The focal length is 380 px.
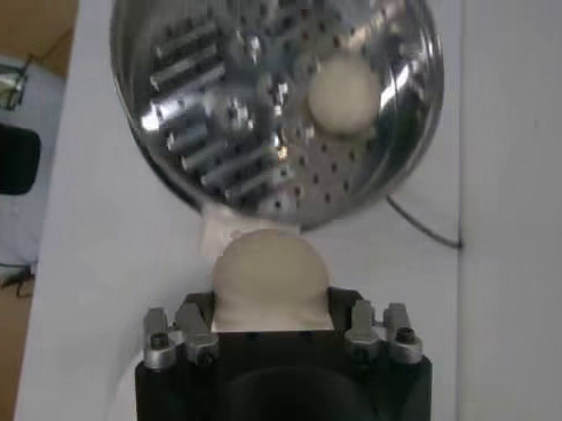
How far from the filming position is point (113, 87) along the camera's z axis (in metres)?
0.509

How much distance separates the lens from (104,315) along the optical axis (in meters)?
0.467

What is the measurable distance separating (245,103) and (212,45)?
70 millimetres

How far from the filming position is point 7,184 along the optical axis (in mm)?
871

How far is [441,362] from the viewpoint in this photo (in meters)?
0.559

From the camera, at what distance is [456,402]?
0.556 metres

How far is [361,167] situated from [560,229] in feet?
0.830

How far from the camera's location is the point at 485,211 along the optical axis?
56.6 cm

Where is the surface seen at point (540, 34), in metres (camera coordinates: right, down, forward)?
(0.348, -0.236, 0.524)

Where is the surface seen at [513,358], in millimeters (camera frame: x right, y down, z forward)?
(293, 187, 483)

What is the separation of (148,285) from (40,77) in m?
0.818

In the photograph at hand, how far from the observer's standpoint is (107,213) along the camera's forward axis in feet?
1.593

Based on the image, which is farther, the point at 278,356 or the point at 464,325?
the point at 464,325

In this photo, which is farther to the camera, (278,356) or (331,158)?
(331,158)

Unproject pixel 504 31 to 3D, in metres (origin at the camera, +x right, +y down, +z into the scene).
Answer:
(0.337, -0.271, 0.588)

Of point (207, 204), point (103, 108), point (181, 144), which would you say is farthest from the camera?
point (103, 108)

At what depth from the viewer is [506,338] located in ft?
1.631

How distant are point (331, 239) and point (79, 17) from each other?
0.470m

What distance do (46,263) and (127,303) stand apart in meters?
0.114

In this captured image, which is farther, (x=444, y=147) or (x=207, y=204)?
(x=444, y=147)

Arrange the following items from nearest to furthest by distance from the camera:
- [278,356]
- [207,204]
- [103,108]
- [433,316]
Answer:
[278,356]
[207,204]
[103,108]
[433,316]

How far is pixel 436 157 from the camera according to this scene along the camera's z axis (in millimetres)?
603

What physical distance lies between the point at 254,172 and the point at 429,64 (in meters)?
0.196
